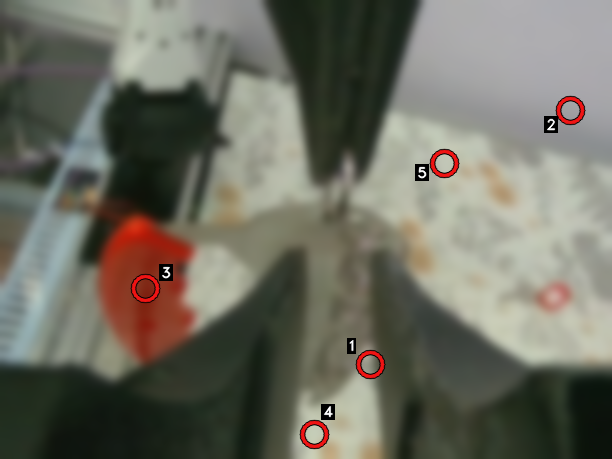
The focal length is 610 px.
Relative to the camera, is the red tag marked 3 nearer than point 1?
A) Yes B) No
A
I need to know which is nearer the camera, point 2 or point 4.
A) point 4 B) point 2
A
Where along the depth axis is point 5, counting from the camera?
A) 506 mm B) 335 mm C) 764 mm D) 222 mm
C
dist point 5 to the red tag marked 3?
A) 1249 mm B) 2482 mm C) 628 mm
C
